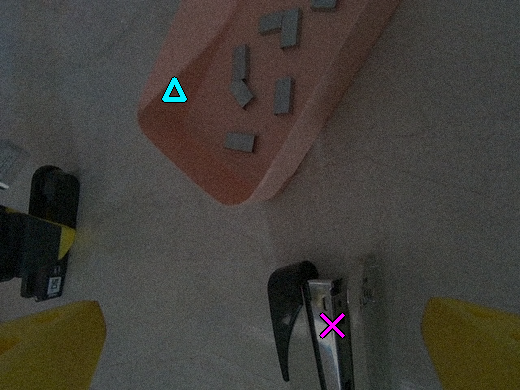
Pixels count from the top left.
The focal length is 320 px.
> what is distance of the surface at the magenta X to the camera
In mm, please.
About 171mm
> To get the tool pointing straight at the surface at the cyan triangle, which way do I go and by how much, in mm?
Left by 67mm, up by 36mm
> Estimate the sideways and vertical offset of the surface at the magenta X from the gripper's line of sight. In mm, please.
Right by 39mm, down by 66mm
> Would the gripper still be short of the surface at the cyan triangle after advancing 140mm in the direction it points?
Yes
